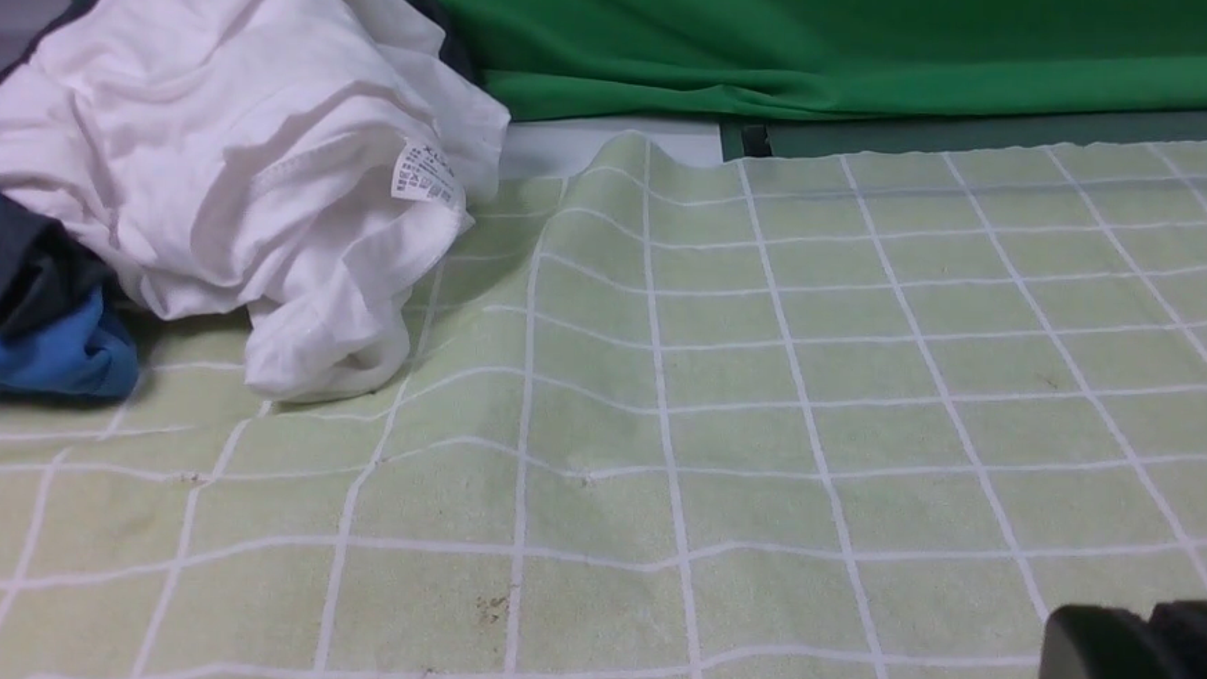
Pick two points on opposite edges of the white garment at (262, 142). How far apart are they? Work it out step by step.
True size ≈ 16.9 cm
Edge pixels: (88, 12), (431, 268)
Size in pixels = √((431 - 88)² + (268 - 12)²) = 428 px
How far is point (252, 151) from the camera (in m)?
0.430
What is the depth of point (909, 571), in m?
0.346
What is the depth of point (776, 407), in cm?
41.5
